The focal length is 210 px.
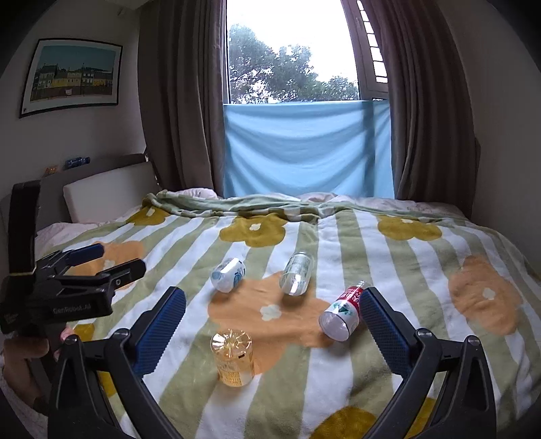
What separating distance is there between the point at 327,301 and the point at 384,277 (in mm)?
177

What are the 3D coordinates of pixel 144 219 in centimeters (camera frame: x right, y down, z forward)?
(-57.6, -5.0, 82.8)

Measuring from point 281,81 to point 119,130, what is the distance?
1.11 metres

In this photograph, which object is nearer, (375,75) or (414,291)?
(414,291)

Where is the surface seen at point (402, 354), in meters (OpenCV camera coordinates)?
(0.055, 0.051, 0.061)

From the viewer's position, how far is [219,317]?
39.3 centimetres

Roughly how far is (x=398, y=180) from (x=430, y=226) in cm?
53.1

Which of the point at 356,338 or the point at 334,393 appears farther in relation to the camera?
the point at 356,338

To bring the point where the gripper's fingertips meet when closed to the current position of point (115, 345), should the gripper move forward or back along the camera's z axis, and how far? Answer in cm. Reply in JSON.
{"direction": "back", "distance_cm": 7.3}

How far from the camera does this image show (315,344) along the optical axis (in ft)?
1.03

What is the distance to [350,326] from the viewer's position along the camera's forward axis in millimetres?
298

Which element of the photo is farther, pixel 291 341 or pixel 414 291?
pixel 414 291

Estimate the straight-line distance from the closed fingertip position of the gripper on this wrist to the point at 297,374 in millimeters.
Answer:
228

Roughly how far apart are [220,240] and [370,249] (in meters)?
0.48

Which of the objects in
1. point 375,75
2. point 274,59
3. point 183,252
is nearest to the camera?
point 183,252

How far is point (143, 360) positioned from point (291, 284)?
1.290ft

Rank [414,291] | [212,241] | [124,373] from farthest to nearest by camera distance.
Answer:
[212,241]
[414,291]
[124,373]

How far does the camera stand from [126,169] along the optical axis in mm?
994

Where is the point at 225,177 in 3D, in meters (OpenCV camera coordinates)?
(-0.297, -0.353, 1.337)

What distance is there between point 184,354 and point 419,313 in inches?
18.11

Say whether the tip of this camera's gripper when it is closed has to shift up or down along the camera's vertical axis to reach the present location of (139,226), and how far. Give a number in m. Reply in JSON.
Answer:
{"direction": "up", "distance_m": 0.055}

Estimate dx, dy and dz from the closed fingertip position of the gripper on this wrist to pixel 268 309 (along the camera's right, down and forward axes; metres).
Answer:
(-0.004, 0.129, 0.286)

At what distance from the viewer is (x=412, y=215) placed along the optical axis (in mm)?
770

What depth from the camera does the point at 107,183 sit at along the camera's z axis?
855 millimetres

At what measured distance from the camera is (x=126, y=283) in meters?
0.14

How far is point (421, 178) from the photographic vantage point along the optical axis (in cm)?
91.5

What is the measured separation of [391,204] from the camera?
0.90 m
